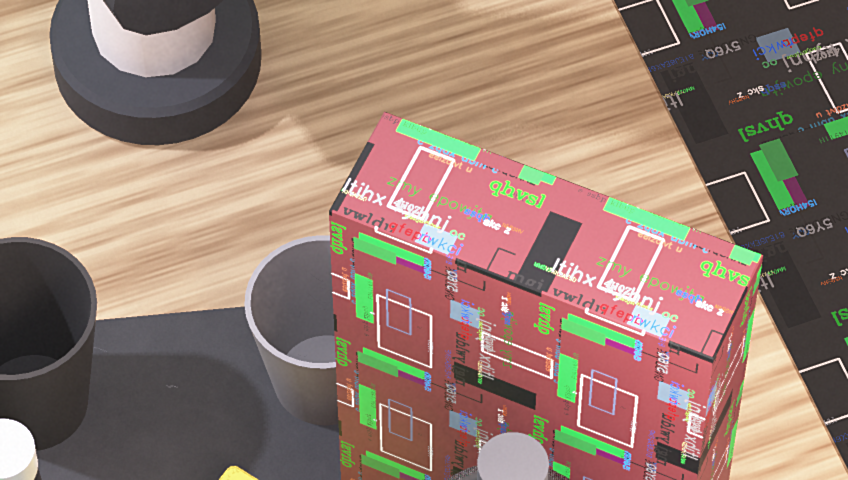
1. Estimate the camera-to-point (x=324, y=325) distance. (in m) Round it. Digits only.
1.9
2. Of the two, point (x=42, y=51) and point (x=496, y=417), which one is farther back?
point (x=42, y=51)
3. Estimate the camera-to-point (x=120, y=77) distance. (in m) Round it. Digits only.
1.9
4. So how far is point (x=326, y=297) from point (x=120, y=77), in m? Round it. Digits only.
0.2
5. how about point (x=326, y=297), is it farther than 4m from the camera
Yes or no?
no
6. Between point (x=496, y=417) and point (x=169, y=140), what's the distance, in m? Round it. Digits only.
0.4
